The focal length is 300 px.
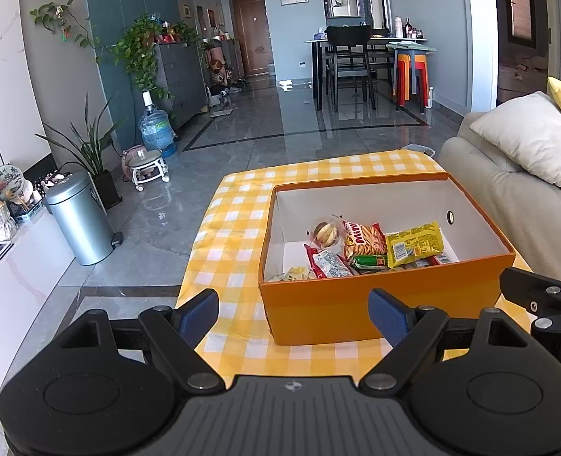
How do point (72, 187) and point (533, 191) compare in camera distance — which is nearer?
point (533, 191)

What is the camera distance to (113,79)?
200.0cm

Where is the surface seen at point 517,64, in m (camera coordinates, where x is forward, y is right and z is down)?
(2.450, 2.909, -2.024)

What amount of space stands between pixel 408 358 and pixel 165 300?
42.56 inches

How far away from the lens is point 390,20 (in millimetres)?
3210

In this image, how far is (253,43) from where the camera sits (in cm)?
501.9

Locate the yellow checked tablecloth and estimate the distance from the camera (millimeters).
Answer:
(235, 234), 580 millimeters

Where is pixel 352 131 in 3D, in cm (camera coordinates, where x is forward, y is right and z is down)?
(225.9, 56.9, -76.1)

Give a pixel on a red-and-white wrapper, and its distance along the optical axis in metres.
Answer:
(328,263), 0.393 metres

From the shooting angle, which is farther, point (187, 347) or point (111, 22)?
point (111, 22)

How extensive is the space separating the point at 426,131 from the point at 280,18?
10.805 feet

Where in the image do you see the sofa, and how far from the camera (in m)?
(514, 194), 0.596 m

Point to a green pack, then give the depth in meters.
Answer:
(369,263), 0.408 meters

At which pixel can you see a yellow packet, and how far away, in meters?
(415, 244), 0.402 meters

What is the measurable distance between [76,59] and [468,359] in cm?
242.9

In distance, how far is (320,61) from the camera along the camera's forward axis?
9.586 ft

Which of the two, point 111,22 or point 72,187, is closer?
point 72,187

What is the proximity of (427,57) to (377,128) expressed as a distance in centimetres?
115.3

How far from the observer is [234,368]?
1.116 ft

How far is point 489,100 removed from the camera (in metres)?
1.854

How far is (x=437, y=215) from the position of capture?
0.477m

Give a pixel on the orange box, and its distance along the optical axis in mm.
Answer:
(332, 310), 316 mm

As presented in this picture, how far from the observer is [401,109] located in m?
2.650
